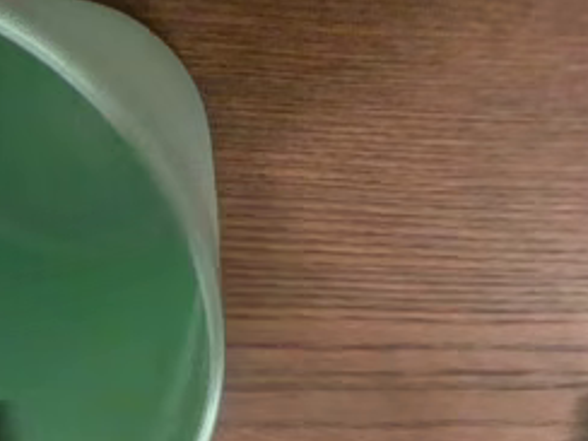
Relative to the camera, the point at (430, 208) sits at a depth of 17.4 centimeters.
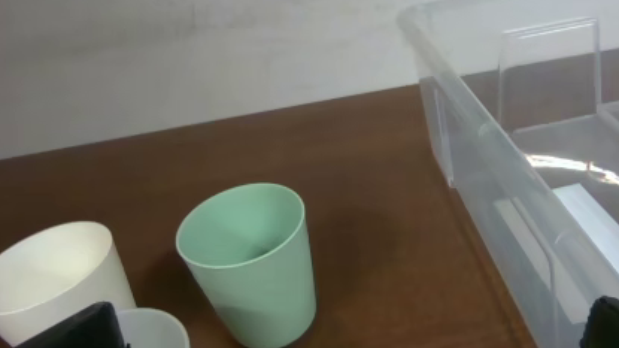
Relative to the camera, the point at (597, 259) sits at a depth of 14.6 centimeters.
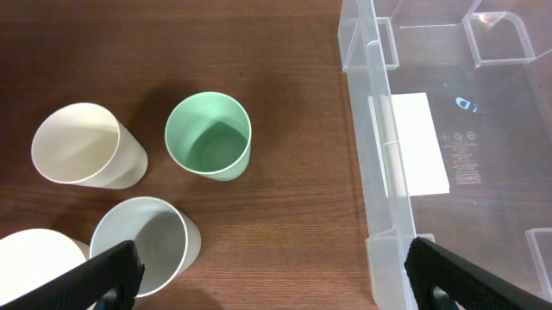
Relative to the camera, the point at (492, 156) sits at a depth of 32.4 centimeters.
